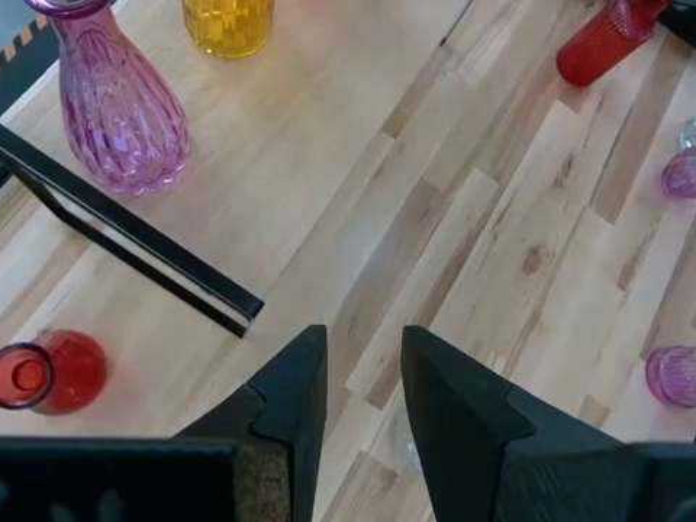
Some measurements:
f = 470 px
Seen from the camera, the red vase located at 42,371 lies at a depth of 0.305 m.
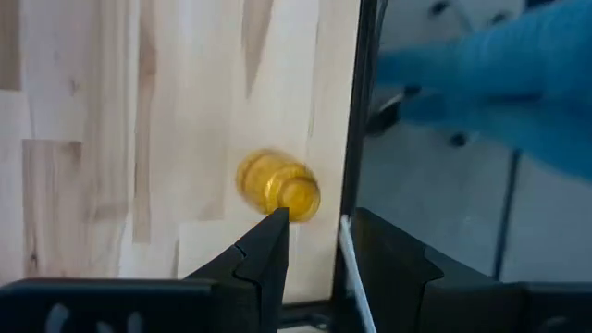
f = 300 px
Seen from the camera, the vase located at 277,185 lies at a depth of 0.246 m.
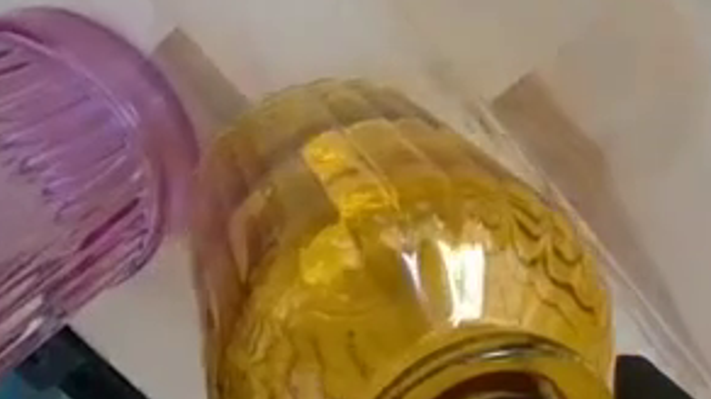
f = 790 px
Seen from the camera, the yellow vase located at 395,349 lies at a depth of 0.099 m.
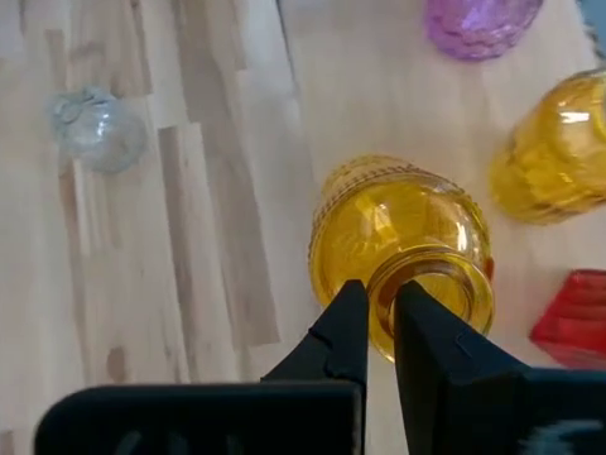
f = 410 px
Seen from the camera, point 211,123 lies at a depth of 0.428 m.
